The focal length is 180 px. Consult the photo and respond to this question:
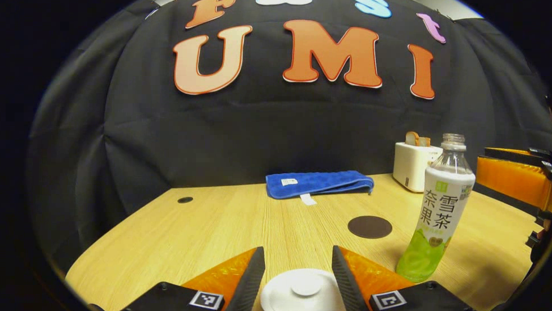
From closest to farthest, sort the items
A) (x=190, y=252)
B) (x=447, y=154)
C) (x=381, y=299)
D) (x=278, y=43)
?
(x=381, y=299)
(x=447, y=154)
(x=190, y=252)
(x=278, y=43)

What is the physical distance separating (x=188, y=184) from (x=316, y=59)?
74.3 centimetres

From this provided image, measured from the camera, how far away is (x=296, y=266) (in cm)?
23.5

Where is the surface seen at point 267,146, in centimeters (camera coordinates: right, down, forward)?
(-3.2, -3.7, 65.7)

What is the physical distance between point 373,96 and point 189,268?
769mm

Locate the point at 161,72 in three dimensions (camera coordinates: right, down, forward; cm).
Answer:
(-47.9, -40.0, 56.7)

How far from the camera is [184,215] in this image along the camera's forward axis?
0.45m

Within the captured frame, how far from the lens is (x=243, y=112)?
62.8 centimetres

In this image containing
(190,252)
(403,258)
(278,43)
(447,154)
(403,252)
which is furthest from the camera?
(278,43)

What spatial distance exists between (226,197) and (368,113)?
2.001ft

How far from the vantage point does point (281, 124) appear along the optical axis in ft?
2.08

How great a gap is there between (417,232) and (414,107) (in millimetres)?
633

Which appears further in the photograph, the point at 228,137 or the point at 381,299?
the point at 228,137

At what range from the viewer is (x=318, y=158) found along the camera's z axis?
66.2cm

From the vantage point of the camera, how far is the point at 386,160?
2.105 feet

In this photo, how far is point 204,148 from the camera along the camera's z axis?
2.162 ft

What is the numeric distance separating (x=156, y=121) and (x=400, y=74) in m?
0.98

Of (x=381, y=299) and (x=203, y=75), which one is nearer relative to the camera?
(x=381, y=299)

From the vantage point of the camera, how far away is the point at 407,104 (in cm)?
54.5

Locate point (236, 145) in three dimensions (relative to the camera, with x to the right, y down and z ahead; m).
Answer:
(-0.147, -0.046, 0.656)

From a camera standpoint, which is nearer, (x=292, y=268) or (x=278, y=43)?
(x=292, y=268)

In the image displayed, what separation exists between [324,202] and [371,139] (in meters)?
0.34

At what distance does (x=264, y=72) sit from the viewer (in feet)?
1.94
